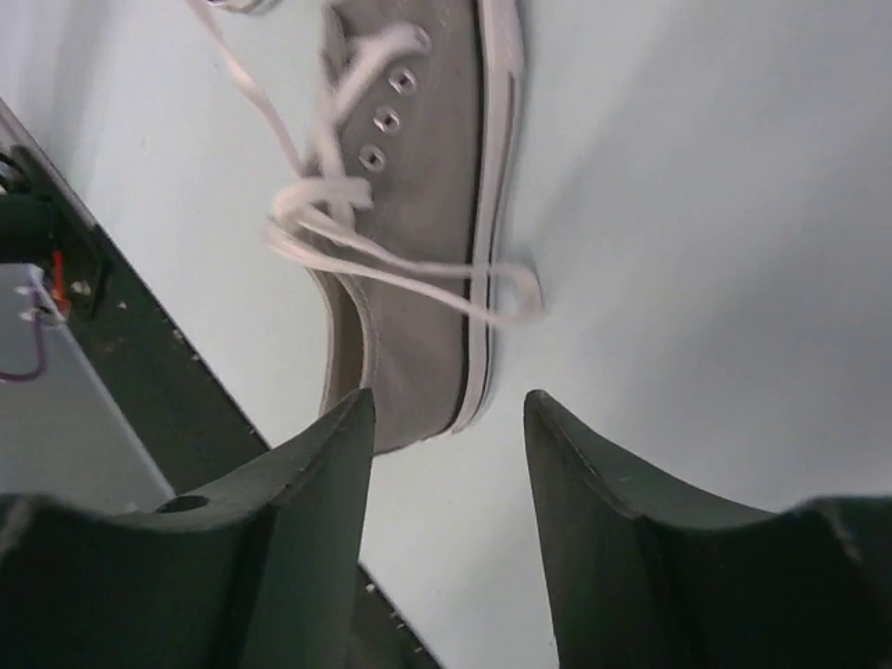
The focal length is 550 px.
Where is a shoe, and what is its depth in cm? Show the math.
Location: (392, 209)
Opposite edges: (268, 233), (510, 153)
Size in pixels = √((510 - 268)² + (233 - 153)²) = 255 px
Real size ≈ 10.8 cm
Depth = focal length · real size / size in pixels = 550 · 10.8 / 255 = 23.3 cm
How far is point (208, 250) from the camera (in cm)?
39.1
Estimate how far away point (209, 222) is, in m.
0.386
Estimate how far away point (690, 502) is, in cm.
7.4
